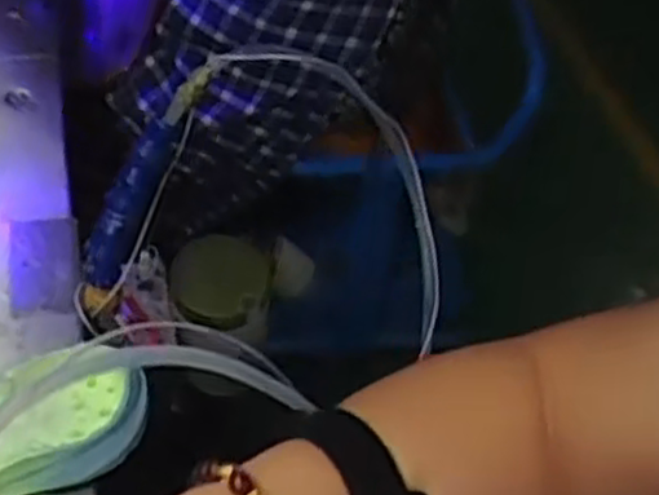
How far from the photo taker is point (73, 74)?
996mm

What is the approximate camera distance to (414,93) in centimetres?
110.4

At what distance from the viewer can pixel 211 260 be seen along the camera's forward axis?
69.3cm

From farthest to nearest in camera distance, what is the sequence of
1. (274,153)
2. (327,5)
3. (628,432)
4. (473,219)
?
(473,219), (274,153), (327,5), (628,432)

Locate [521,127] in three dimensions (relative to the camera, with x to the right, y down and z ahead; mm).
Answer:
(246, -155, 1247)

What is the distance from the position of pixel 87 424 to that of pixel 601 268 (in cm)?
134.0

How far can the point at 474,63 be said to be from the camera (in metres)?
1.165

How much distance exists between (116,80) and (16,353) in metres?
0.456

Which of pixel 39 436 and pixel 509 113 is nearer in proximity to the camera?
pixel 39 436

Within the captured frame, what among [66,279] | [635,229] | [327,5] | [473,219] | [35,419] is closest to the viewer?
[35,419]

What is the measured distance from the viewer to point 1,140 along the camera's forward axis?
2.511 feet

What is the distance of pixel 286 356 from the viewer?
1327mm

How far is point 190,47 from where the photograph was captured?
3.277 feet

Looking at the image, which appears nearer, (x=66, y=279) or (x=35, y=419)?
(x=35, y=419)

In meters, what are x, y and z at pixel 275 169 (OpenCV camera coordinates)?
(-0.063, -0.091, 1.123)

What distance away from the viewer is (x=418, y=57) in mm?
1077

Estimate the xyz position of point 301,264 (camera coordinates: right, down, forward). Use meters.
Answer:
(-0.040, 0.023, 1.369)

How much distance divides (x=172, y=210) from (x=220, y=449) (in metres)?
0.678

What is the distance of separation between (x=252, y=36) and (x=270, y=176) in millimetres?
227

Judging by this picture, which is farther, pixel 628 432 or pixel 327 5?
pixel 327 5

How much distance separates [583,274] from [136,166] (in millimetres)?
1294

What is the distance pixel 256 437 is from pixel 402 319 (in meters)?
0.821

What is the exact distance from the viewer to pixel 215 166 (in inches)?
44.05
